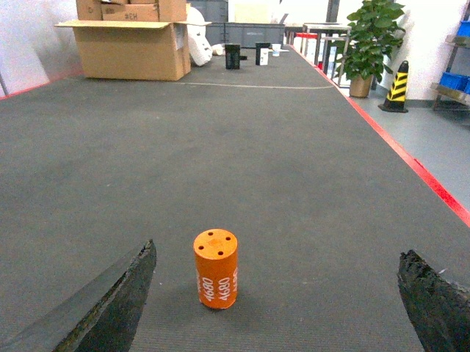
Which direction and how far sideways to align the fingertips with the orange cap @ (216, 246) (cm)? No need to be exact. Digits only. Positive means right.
-4
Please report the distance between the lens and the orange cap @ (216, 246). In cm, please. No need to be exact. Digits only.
30
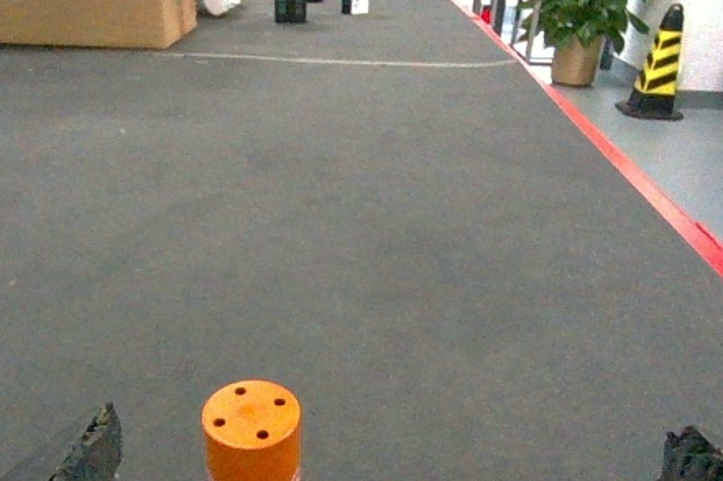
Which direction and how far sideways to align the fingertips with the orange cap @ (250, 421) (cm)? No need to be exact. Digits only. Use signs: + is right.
-4
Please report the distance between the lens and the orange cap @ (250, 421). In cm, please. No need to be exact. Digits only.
30
